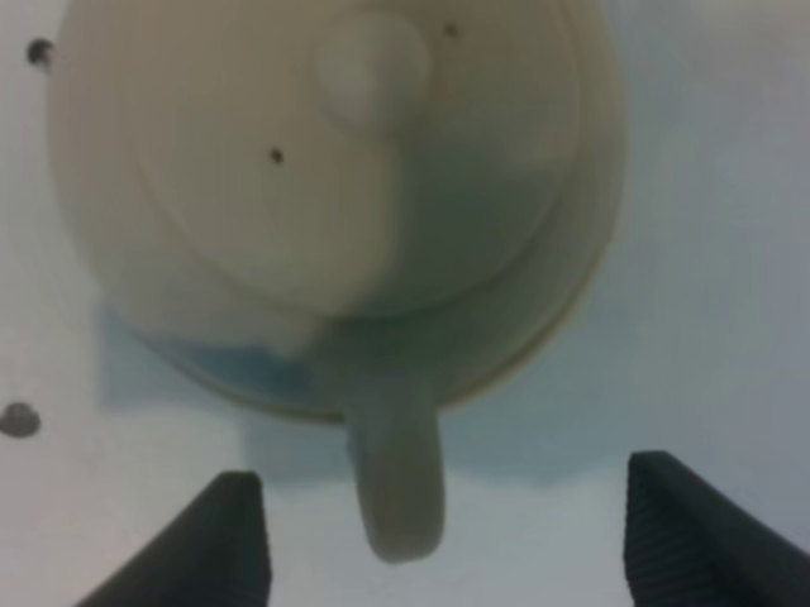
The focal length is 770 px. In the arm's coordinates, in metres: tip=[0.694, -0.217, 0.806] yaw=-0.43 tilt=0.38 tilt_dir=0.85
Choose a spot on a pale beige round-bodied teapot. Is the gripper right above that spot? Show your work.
Pale beige round-bodied teapot: at (342, 202)
Spot straight below the gripper: (388, 437)
Error right in the picture ~ -0.010 m
Error up in the picture ~ 0.049 m
Picture right, in the arm's axes = (cos(yaw), sin(yaw)) = (cos(-0.43), sin(-0.43)) = (0.909, -0.417)
Picture up, in the arm's axes = (-sin(yaw), cos(yaw)) = (0.417, 0.909)
Move = error right * picture right + error up * picture up = -0.010 * (0.909, -0.417) + 0.049 * (0.417, 0.909) = (0.011, 0.049) m
Goal = tip + move = (0.694, -0.217) + (0.011, 0.049) = (0.705, -0.168) m
Distance to move = sqrt(0.011**2 + 0.049**2) = 0.050 m
Lined up (within 0.02 m)? 0.050 >= 0.02, so no
